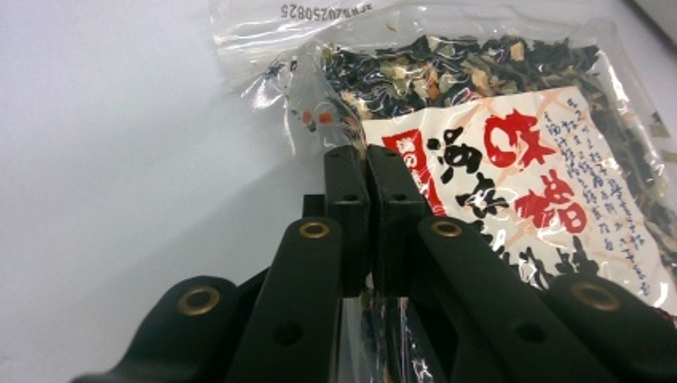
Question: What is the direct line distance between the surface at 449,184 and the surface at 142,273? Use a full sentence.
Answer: The 3D distance between the surface at 449,184 and the surface at 142,273 comes to 3.9 inches.

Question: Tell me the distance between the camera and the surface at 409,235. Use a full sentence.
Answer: The camera's distance to the surface at 409,235 comes out to 3.2 inches.

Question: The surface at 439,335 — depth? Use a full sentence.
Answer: The distance between the lens and the surface at 439,335 is 2.8 inches.

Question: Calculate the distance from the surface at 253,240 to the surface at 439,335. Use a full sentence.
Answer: The real-world distance between the surface at 253,240 and the surface at 439,335 is approximately 2.6 inches.

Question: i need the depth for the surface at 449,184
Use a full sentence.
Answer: The range from the camera to the surface at 449,184 is 4.5 inches.

